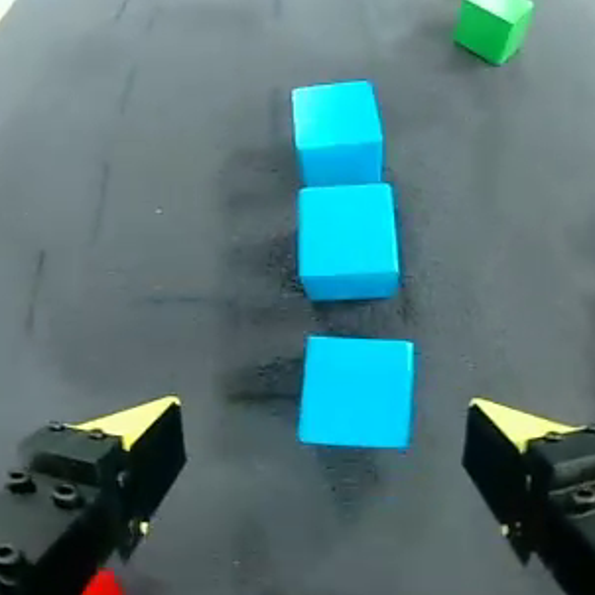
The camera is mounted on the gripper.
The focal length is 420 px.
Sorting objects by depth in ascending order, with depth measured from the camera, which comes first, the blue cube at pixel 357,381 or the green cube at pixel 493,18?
the blue cube

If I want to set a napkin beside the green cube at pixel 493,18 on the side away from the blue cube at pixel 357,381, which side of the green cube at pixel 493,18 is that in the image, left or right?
right

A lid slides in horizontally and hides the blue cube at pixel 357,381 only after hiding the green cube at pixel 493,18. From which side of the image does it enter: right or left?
right

